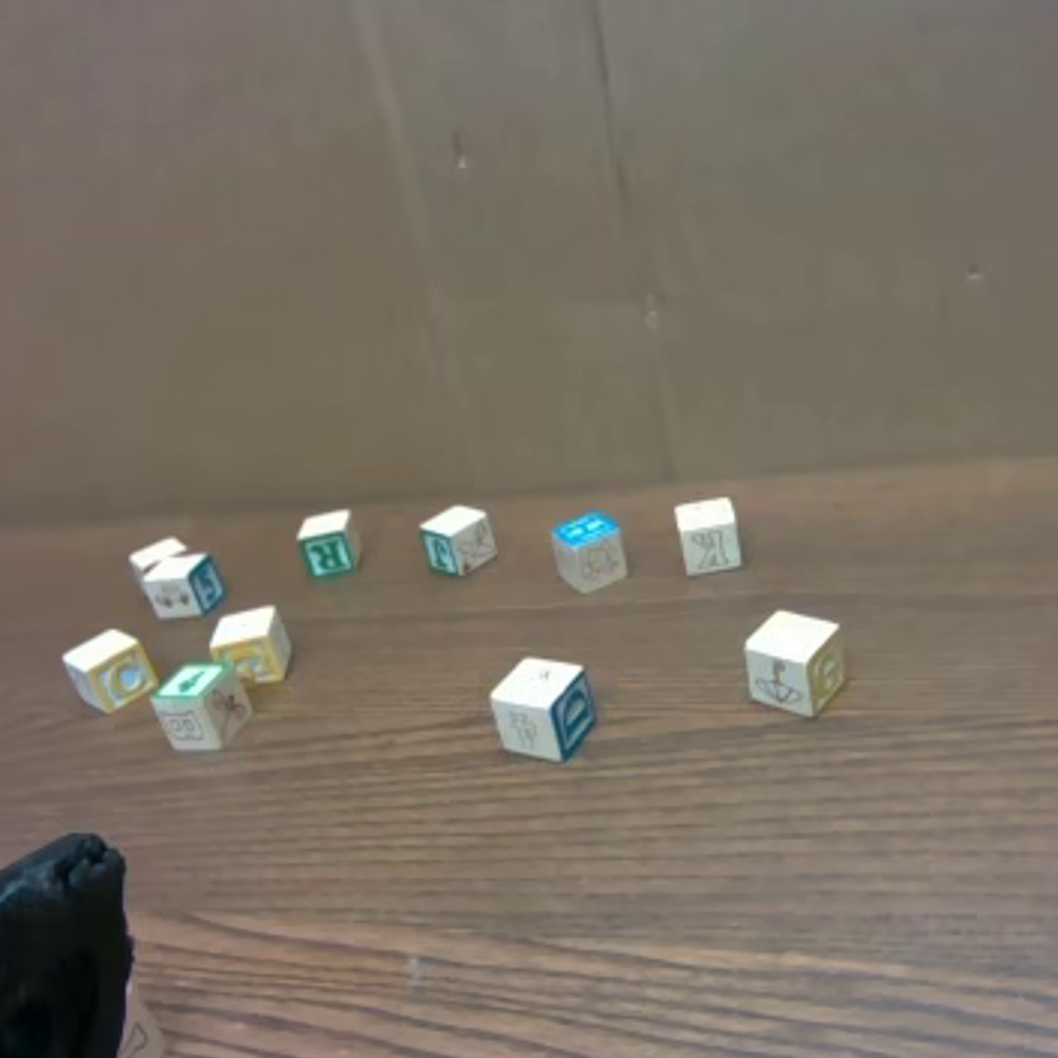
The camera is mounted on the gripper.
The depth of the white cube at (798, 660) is 39.5 cm.
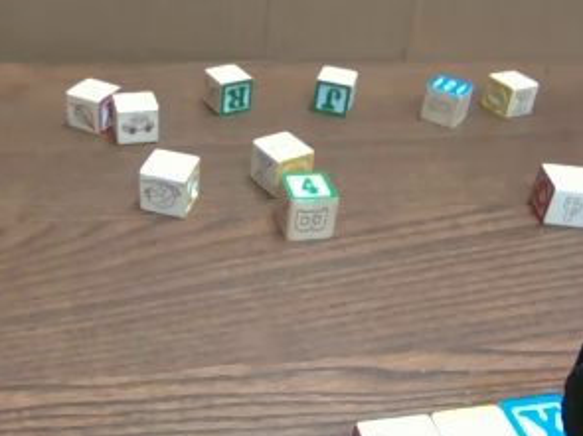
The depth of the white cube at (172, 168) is 39.9 cm.
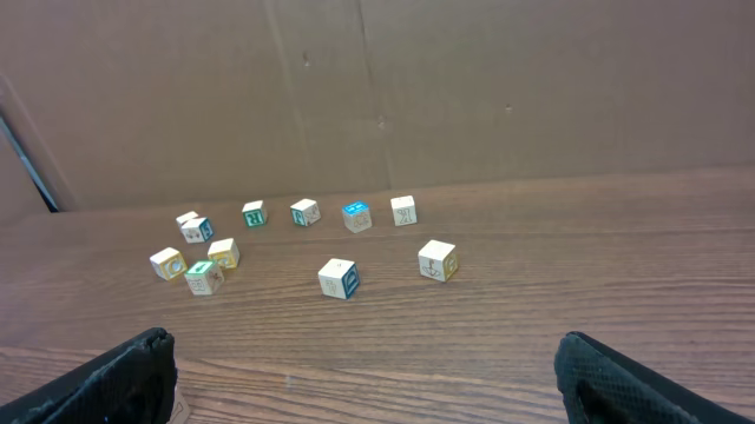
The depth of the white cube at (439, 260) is 39.5 cm.
